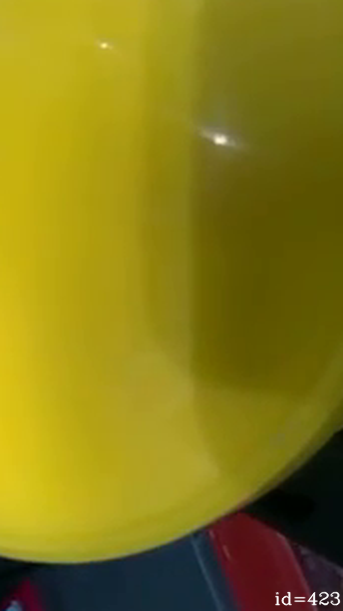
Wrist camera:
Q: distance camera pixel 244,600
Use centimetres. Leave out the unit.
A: 31.9
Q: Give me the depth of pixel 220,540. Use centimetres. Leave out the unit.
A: 32.7
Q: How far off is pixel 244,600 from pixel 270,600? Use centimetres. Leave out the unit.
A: 1.4
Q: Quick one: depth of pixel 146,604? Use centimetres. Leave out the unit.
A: 36.6
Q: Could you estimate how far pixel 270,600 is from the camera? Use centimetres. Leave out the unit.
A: 32.4
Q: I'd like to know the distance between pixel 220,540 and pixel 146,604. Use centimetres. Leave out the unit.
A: 7.6
